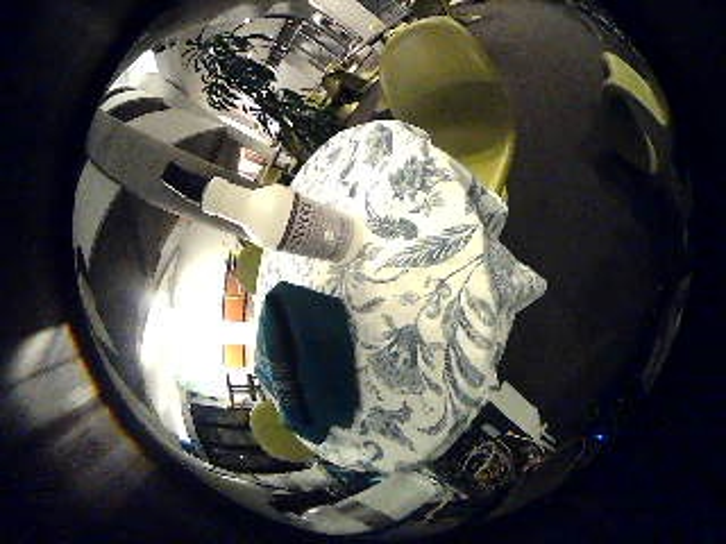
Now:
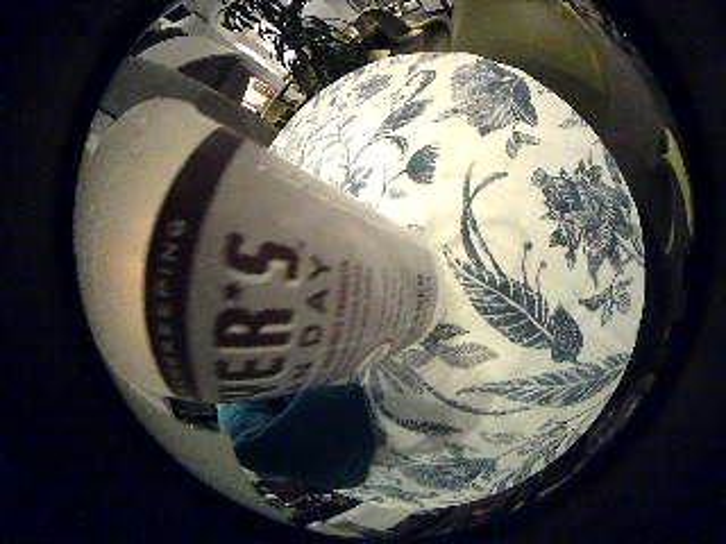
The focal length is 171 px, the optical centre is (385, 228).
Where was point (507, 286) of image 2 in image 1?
[380, 219]
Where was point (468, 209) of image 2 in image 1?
[366, 200]
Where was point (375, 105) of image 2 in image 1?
[336, 166]
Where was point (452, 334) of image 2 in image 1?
[367, 246]
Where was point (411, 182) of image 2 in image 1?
[350, 198]
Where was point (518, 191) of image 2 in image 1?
[382, 185]
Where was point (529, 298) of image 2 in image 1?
[388, 220]
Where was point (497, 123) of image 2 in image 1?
[378, 160]
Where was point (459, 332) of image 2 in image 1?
[369, 244]
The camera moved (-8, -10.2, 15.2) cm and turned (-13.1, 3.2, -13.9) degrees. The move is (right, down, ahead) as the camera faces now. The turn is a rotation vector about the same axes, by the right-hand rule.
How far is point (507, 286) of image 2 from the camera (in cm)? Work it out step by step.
Match in image 1: (380, 219)
Lens distortion: too large to triangulate
Estimated depth ≈ 8.2 cm
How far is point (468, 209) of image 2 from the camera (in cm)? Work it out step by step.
Match in image 1: (366, 200)
Lens distortion: small
Corrected for the turn = (366, 200) rotated by (13.1, -3.2, 13.9) degrees = (367, 152)
Parallax in x = 367 - 468 = -101 px
Pixels from centre = 367 - 385 = -18 px
Depth = (focal length · move right - pixels from centre · move ahead) / parallax = (171 · (-8) - (-18) · 15.2) / (-101) = (-1368 - (-273.6)) / (-101) = -1094.4 / (-101) = 10.8 cm
